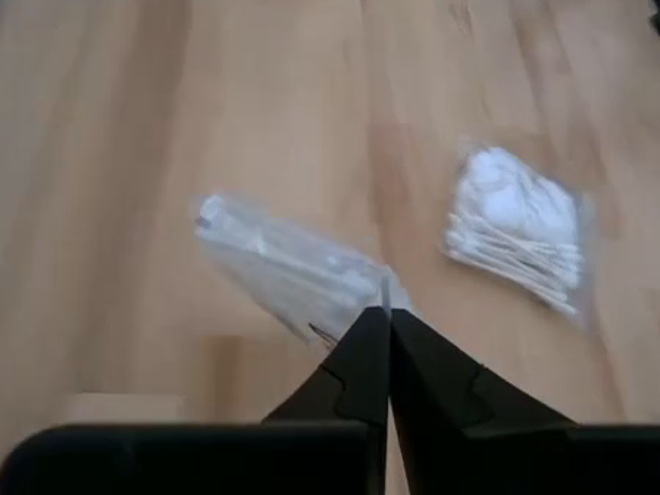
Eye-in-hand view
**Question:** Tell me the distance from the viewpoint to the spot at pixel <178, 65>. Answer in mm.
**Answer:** 270 millimeters

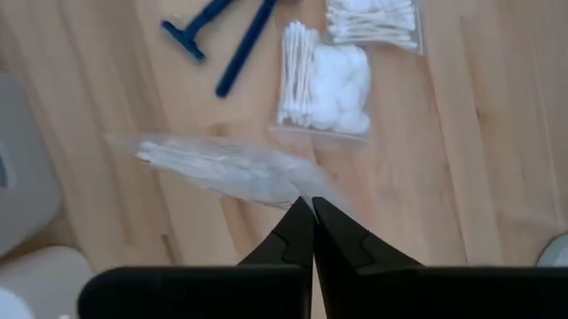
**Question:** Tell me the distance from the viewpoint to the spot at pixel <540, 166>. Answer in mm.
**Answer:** 283 millimeters

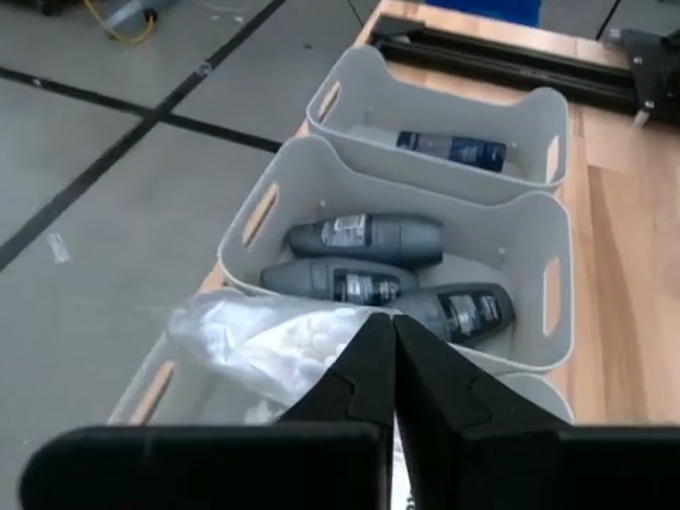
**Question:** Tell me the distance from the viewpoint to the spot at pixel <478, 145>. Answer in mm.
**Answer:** 417 millimeters

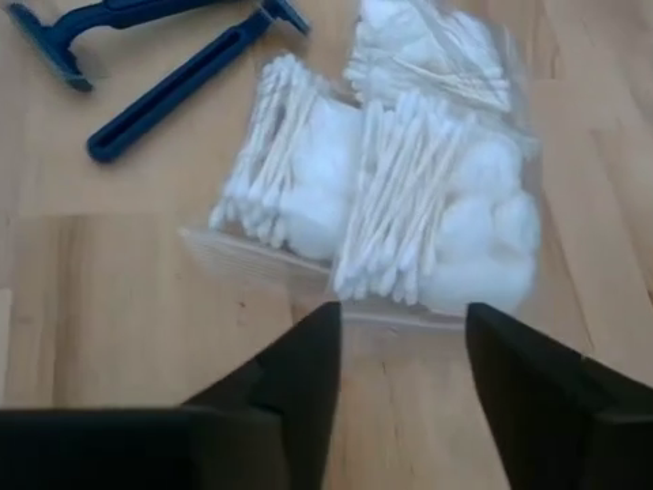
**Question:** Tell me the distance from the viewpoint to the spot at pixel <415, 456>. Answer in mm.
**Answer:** 162 millimeters

